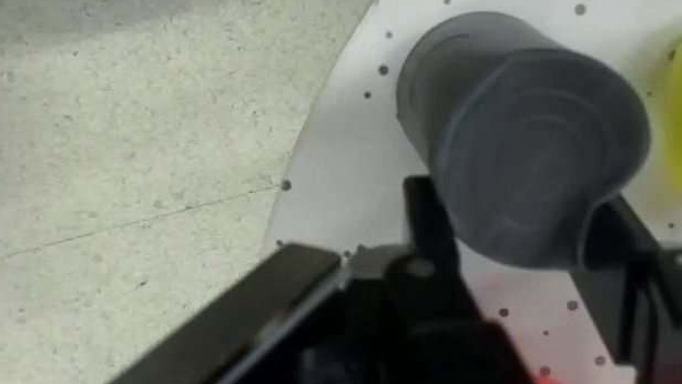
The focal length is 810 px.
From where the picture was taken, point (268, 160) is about 0.831 metres away.
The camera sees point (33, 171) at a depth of 0.853 metres.
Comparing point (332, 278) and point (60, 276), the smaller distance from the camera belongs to point (332, 278).
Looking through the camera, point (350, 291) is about 0.129 metres away.
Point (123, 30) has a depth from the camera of 0.798 metres.
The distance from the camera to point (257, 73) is 0.802 metres.
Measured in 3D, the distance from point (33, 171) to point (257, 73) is 0.257 metres.
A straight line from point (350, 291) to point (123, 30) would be 0.724 metres long.
